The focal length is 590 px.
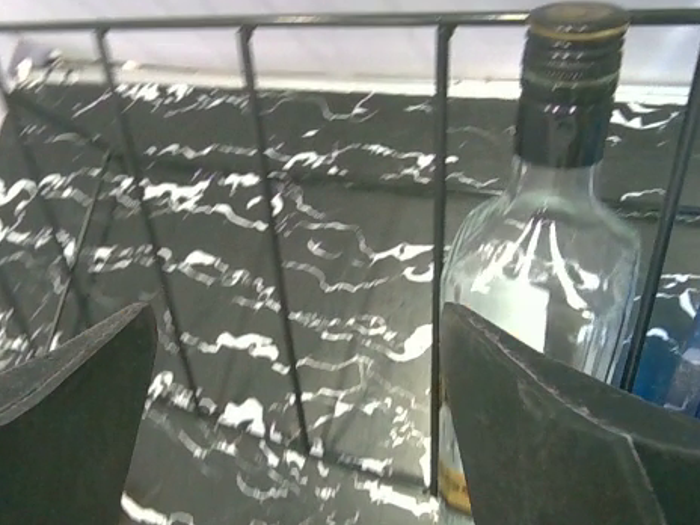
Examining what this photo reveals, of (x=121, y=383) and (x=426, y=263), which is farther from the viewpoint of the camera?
(x=426, y=263)

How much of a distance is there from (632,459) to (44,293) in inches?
21.43

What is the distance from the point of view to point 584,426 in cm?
8.0

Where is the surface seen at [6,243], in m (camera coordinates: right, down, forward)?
(-0.332, -0.018, 0.545)

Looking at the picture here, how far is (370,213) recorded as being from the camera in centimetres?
43.1

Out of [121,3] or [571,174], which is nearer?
[571,174]

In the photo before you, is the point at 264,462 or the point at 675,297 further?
the point at 264,462

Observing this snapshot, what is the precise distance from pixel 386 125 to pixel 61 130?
329 mm

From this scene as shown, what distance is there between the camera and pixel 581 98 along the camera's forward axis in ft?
0.595

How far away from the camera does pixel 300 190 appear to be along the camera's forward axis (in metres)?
0.453

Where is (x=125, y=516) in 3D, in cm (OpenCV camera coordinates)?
(-17.2, 19.5, 44.4)

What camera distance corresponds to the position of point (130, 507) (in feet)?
1.460

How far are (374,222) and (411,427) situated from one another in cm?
14.3

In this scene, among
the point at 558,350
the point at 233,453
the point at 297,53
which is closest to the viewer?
the point at 558,350

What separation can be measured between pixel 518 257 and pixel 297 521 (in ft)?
0.912

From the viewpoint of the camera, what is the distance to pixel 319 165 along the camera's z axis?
0.452m

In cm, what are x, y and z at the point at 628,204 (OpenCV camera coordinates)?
(17.1, -3.6, 37.7)

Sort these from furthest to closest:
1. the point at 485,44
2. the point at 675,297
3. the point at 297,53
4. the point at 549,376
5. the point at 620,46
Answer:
the point at 297,53
the point at 485,44
the point at 675,297
the point at 620,46
the point at 549,376

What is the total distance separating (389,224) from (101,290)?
0.258m

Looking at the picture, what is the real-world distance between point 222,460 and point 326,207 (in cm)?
20.1

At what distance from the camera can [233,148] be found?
1.578 feet

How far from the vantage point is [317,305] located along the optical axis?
43.0 cm

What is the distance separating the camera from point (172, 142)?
50.3 cm
